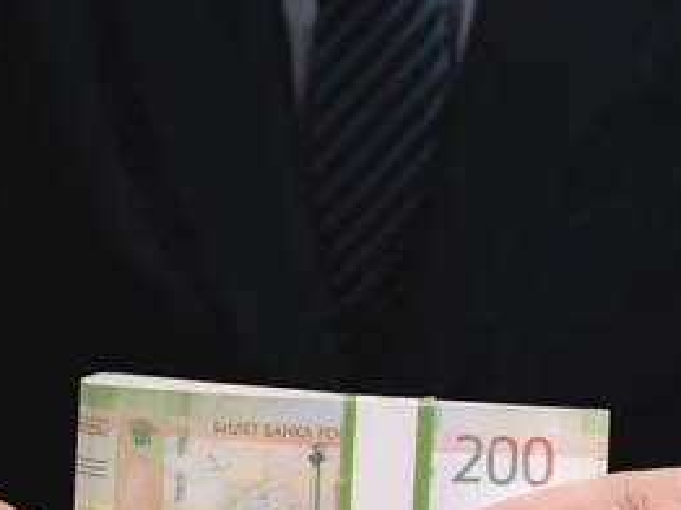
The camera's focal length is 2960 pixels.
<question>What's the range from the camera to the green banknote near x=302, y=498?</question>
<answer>85.0 centimetres.</answer>
